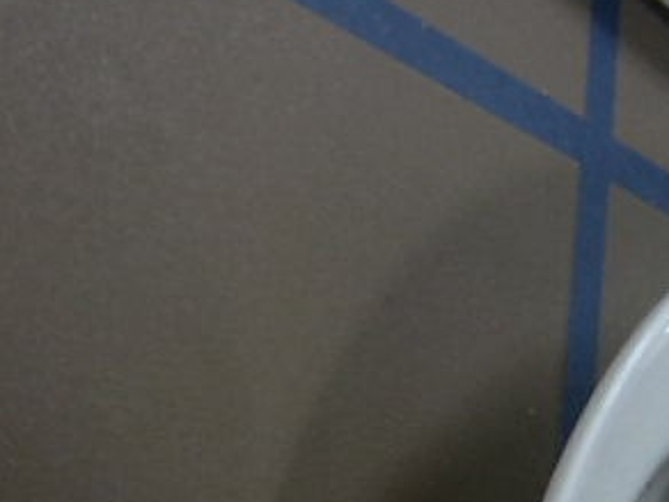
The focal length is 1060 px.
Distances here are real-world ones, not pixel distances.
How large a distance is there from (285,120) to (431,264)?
0.120 feet

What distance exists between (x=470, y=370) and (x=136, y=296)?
66 mm

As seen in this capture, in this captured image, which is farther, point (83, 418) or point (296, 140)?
point (296, 140)

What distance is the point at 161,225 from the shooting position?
15.4 centimetres

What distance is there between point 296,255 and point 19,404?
1.96 inches

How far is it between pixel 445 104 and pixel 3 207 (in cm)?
8.6

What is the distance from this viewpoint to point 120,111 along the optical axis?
154mm

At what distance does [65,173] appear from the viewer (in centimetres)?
14.7

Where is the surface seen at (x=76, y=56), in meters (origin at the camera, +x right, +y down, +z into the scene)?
(-0.035, -0.026, 0.151)

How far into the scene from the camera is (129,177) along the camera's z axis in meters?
0.153

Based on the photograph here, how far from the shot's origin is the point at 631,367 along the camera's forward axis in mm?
163

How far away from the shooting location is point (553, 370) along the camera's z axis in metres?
0.202

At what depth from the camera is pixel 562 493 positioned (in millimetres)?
147

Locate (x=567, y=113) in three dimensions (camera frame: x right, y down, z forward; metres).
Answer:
(0.048, -0.028, 0.219)

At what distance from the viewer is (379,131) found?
0.605 feet

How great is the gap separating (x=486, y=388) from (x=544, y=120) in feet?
0.191

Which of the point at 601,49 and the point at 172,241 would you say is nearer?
the point at 172,241

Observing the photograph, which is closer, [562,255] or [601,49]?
[562,255]

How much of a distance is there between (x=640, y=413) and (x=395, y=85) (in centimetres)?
7.1

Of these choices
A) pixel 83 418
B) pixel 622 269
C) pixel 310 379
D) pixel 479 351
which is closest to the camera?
pixel 83 418

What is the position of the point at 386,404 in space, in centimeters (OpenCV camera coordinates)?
(0.8, 2.5, 17.4)

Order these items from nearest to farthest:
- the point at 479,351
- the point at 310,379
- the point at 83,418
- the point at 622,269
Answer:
the point at 83,418
the point at 310,379
the point at 479,351
the point at 622,269

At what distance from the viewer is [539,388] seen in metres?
0.199
